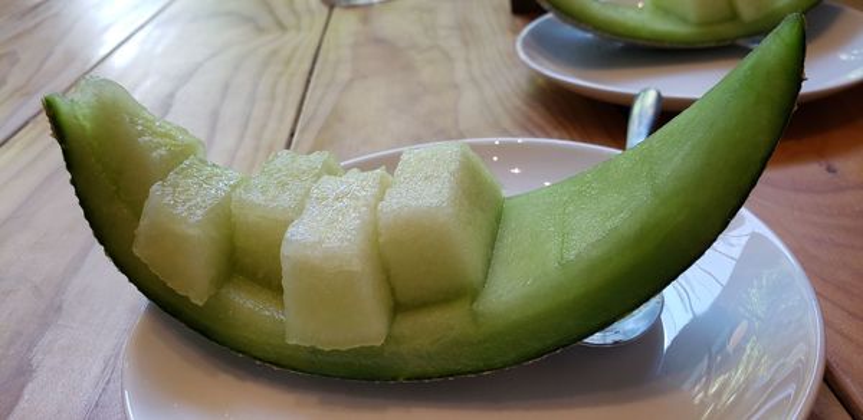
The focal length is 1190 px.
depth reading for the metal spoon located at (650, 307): 0.38 meters
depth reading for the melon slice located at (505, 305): 0.34 meters
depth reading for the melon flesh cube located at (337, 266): 0.34 meters
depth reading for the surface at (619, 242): 0.33 meters
